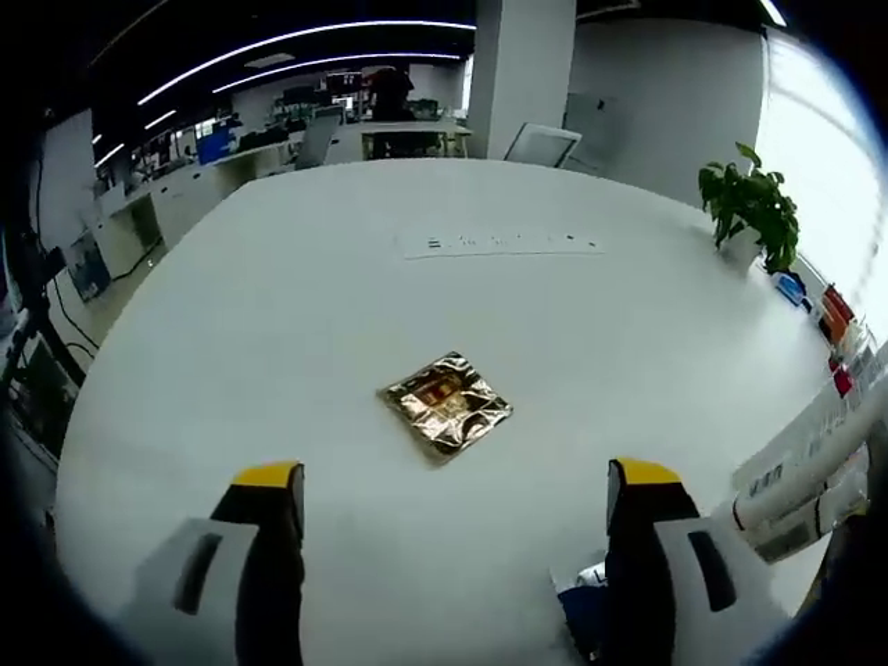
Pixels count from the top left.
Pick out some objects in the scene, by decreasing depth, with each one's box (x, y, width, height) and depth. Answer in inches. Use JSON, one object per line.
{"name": "white office chair", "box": [293, 105, 50, 66], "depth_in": 55.2}
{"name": "white office chair", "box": [505, 122, 78, 46], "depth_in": 34.6}
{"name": "gold foil packet", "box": [383, 352, 129, 107], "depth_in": 7.2}

